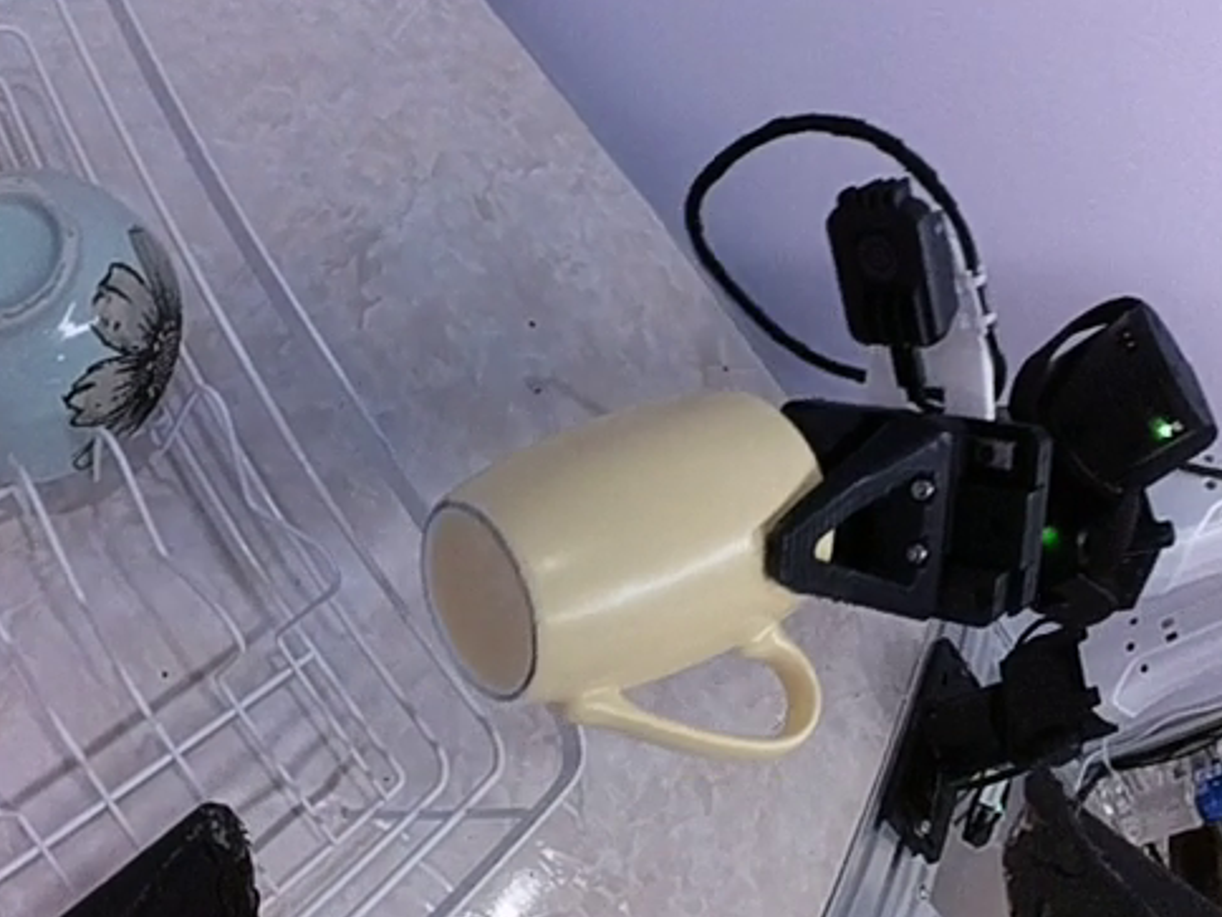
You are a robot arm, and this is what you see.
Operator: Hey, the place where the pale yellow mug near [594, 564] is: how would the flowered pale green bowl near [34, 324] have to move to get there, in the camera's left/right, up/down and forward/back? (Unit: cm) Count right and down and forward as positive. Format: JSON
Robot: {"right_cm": 17.4, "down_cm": 6.5, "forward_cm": -1.3}
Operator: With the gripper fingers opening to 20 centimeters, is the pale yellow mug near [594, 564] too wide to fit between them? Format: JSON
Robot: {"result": false}
